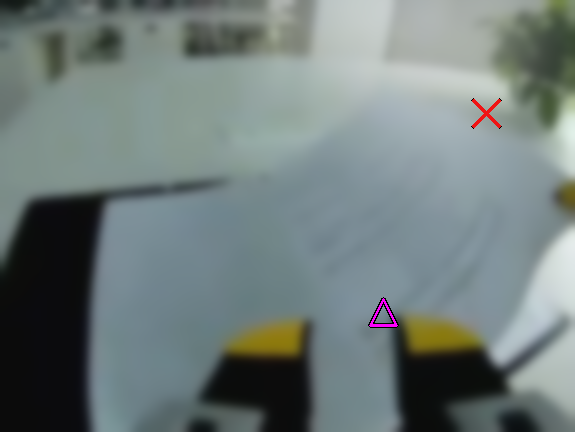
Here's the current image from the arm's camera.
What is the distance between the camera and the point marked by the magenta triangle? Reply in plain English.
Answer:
About 9.9 inches.
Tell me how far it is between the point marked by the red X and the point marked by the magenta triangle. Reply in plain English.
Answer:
Around 28.0 inches.
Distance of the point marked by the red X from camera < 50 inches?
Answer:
yes
